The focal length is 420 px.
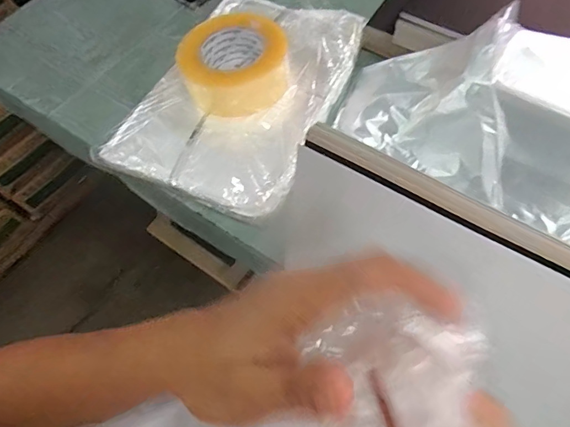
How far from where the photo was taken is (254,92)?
50.8 centimetres

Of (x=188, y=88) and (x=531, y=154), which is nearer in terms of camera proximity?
(x=531, y=154)

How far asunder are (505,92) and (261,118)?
0.898ft

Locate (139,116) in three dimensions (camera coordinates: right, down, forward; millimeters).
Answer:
(-180, -123, 529)

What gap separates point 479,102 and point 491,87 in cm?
1.8

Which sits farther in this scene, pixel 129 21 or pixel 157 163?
pixel 129 21

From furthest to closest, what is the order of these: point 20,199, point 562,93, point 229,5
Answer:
point 20,199
point 229,5
point 562,93

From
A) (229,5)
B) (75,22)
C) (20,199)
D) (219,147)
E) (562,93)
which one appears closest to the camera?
(562,93)

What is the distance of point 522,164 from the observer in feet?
1.29

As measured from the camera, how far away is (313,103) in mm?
494

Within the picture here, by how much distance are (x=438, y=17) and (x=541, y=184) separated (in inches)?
10.64

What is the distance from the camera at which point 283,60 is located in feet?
1.62

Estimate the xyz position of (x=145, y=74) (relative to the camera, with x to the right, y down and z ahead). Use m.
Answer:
(-0.206, -0.208, 0.623)

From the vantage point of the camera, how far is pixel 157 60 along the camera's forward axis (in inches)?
24.65

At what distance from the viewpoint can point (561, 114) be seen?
35.2cm

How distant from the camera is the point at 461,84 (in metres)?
0.39

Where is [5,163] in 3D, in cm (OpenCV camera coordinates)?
(-81.9, -15.2, 129.3)

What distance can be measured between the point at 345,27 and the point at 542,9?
0.26m

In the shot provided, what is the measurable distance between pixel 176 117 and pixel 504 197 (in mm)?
390

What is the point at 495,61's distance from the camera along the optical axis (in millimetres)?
375

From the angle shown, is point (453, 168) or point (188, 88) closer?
point (453, 168)

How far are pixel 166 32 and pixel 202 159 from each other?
0.27 m

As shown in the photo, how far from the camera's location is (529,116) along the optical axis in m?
0.37
